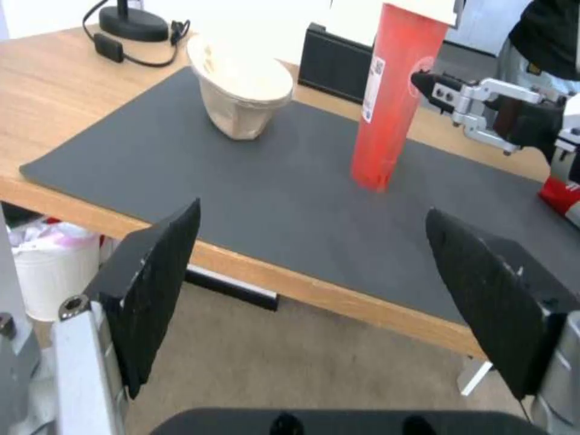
the spot at pixel (178,70) depth: 56.3 centimeters
depth reading for the spot at pixel (449,51): 259.6 centimeters
farther from viewpoint the spot at pixel (144,128) vs the spot at pixel (78,177): The spot at pixel (144,128)
far object the spot at pixel (254,266) vs the spot at pixel (374,107): The spot at pixel (374,107)
the spot at pixel (481,101) distance from lens: 32.9 centimeters
